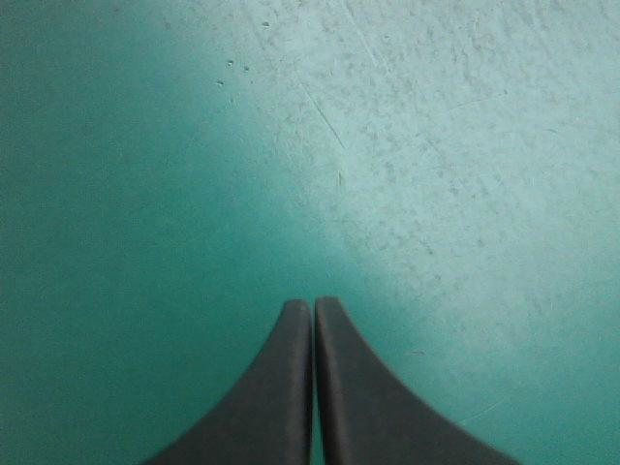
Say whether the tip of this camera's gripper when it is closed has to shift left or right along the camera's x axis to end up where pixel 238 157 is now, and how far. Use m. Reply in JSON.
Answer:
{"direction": "left", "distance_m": 0.038}

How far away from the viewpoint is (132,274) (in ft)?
0.853

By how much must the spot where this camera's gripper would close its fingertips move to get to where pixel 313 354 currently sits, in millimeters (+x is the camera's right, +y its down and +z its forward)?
(0, 1, -15)

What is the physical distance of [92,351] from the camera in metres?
0.258

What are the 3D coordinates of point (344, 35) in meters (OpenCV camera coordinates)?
(0.021, -0.095, 0.263)

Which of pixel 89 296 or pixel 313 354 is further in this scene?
pixel 89 296

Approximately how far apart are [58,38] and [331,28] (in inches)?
6.22

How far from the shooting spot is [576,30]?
0.248m

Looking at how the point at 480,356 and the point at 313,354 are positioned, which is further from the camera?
the point at 480,356

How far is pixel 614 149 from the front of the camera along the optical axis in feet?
0.784

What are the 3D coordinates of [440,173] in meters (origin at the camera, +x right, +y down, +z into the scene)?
(0.069, -0.018, 0.248)

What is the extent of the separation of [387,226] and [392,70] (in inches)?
3.31

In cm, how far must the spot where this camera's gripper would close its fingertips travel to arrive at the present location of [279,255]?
13.3

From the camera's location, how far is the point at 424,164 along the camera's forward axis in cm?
24.9

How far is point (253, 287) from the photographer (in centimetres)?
25.2

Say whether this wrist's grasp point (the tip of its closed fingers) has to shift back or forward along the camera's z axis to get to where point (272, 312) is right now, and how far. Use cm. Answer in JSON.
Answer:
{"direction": "forward", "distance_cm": 12.9}

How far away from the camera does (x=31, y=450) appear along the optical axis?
25.5 cm

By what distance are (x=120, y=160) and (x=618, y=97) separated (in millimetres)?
262

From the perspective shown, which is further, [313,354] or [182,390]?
[182,390]

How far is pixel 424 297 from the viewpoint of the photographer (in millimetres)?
242

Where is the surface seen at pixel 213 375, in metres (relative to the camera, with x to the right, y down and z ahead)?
(-0.048, 0.087, 0.249)

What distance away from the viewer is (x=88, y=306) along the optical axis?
0.260 meters

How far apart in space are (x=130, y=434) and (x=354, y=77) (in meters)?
0.222

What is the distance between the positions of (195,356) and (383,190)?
131mm
